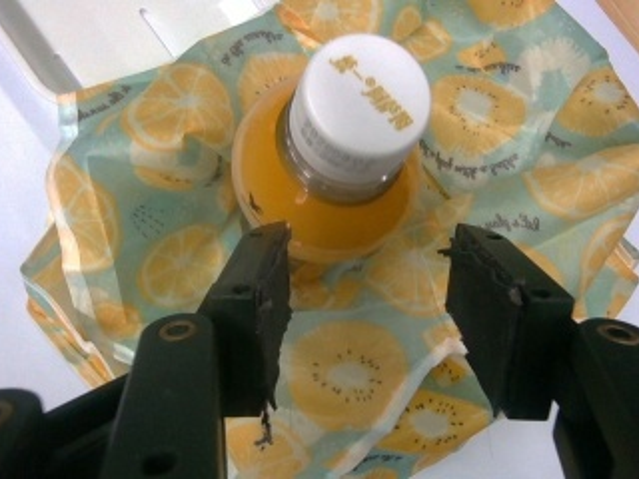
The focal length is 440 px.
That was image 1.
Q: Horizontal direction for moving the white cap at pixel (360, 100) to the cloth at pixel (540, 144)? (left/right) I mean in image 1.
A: Right
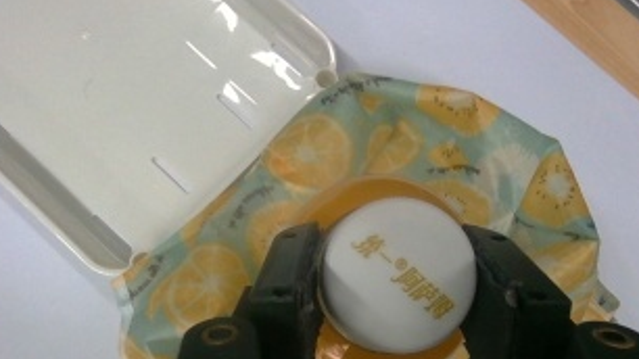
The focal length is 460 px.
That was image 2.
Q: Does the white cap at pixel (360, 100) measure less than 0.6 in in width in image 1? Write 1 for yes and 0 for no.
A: 0
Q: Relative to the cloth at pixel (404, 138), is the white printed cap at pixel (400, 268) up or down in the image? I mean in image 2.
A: Down
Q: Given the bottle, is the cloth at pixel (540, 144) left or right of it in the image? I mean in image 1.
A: Right
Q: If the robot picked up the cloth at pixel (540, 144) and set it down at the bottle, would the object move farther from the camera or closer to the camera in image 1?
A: Closer
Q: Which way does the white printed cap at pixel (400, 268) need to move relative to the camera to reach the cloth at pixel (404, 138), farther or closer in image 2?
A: Farther
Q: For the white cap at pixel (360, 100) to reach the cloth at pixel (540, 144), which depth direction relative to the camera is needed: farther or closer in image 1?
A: Farther
